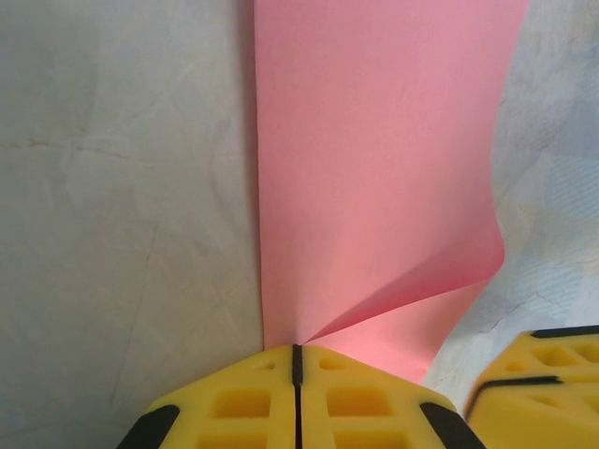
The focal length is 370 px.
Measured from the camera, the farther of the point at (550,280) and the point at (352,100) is the point at (550,280).
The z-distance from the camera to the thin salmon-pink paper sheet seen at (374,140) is 9 centimetres.
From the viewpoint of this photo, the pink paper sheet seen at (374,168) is 9 centimetres away.
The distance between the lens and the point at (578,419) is 8 centimetres.
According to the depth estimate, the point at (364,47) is 8 centimetres from the camera.
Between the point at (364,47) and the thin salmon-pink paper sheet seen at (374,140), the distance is 2 centimetres.
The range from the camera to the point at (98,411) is 7 centimetres.
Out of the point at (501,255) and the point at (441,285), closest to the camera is the point at (441,285).
